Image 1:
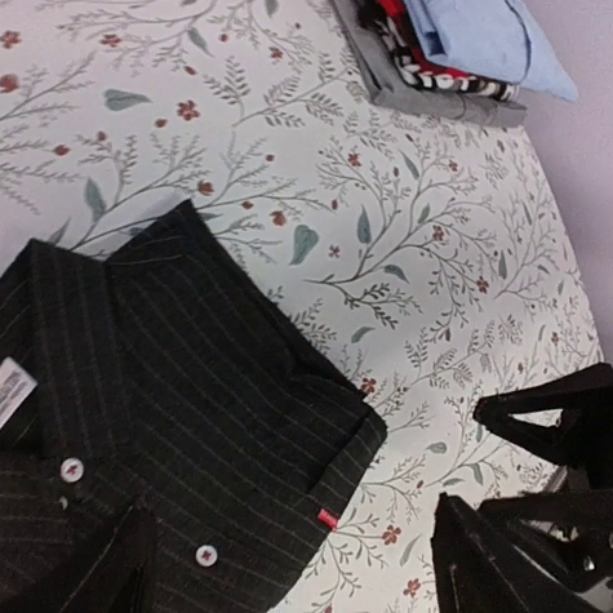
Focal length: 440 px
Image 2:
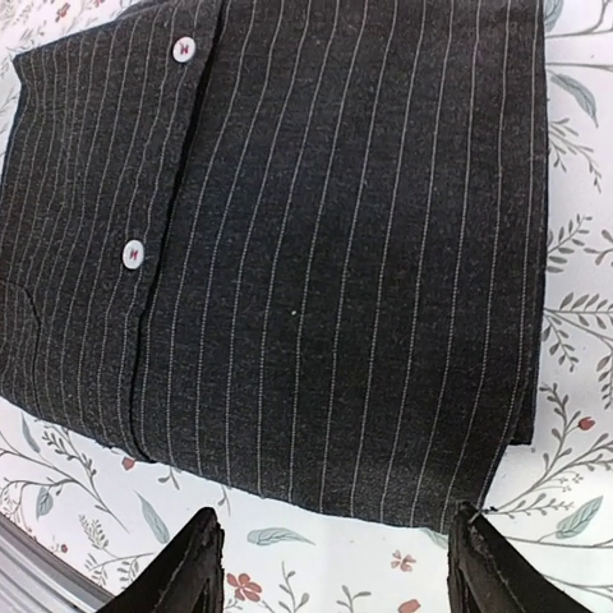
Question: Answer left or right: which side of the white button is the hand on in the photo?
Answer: Right.

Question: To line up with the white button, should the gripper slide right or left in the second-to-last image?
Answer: Left.

